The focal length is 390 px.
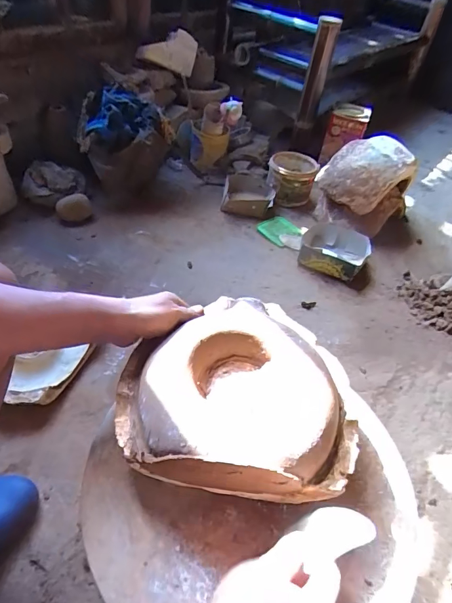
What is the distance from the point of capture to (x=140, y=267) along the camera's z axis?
3.892ft

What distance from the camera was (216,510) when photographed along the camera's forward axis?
1.447 feet

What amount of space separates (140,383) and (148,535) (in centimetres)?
16.4

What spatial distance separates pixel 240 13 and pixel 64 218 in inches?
45.75

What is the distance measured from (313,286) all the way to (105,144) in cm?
80.6

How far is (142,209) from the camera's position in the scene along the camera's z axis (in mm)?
1330

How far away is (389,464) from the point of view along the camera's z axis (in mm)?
507

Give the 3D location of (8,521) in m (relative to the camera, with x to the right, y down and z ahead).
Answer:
(-0.348, 0.352, 0.600)

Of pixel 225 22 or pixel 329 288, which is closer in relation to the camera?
pixel 329 288

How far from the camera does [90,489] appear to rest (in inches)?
17.16

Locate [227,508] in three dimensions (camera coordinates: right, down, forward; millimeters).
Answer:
(1, 242, 444)

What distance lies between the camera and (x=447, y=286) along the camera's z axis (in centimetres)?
114.9

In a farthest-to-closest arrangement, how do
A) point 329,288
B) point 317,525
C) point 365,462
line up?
point 329,288
point 365,462
point 317,525

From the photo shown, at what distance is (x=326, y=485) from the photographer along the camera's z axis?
16.07 inches

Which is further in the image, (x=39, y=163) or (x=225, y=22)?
(x=225, y=22)

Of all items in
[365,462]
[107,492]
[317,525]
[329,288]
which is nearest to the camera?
[317,525]

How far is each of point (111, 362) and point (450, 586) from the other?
2.531ft

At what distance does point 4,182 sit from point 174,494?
1.069 meters

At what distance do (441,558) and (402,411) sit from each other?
29.7cm

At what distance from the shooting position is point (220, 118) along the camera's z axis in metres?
1.445

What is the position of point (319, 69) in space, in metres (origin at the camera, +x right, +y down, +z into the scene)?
(0.395, -0.976, 1.672)

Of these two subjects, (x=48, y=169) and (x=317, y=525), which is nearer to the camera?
(x=317, y=525)

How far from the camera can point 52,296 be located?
1.422 ft
